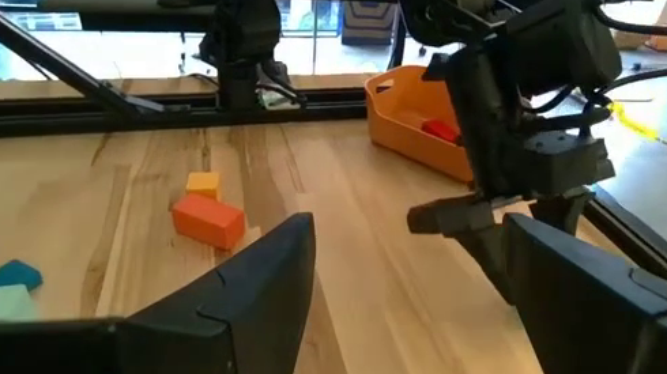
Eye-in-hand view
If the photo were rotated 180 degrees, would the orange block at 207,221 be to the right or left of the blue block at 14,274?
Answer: left
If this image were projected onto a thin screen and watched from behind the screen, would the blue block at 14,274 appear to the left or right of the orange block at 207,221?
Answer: right
